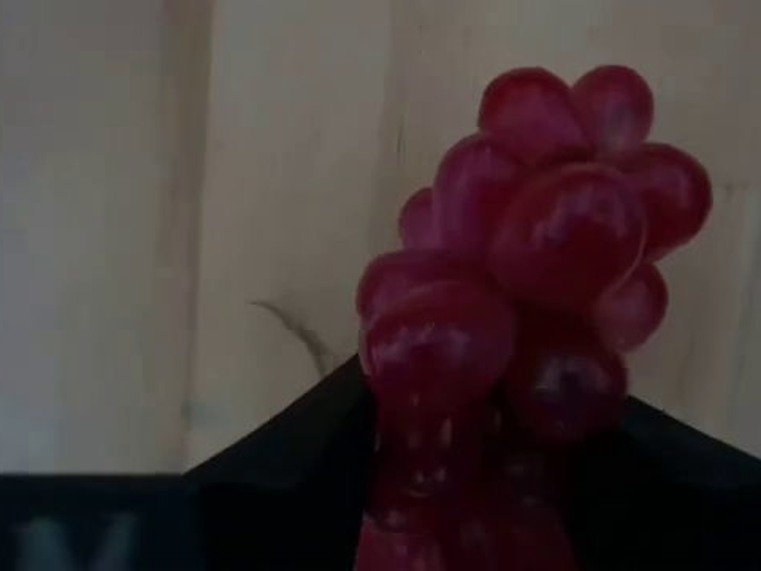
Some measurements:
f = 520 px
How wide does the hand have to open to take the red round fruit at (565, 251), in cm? About 2.1 centimetres.
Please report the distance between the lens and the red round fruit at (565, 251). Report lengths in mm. 70 millimetres from the camera.
